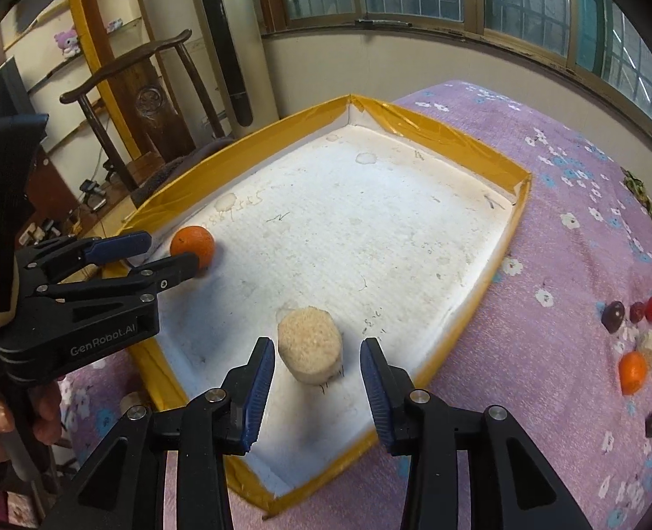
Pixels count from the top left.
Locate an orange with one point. x=196, y=243
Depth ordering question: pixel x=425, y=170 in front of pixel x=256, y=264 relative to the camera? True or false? False
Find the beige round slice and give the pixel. x=310, y=351
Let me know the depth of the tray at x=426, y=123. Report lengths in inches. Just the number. 9.6
